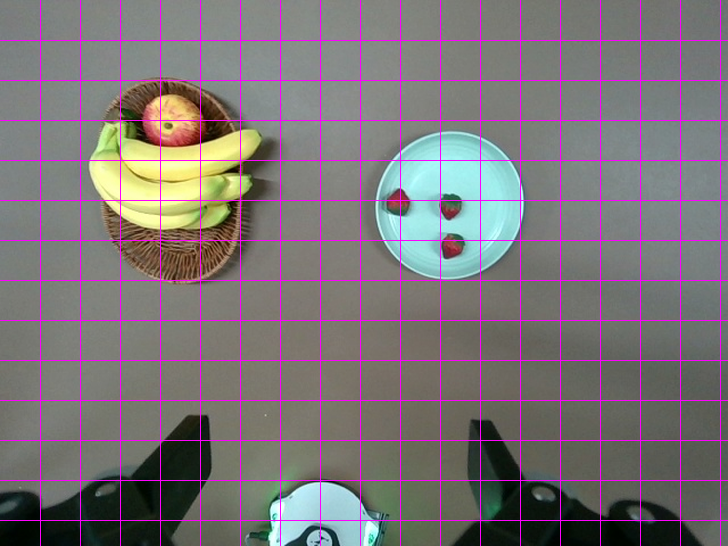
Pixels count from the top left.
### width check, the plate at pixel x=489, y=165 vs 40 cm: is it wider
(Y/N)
N

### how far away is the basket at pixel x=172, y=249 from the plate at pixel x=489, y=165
about 47.5 cm

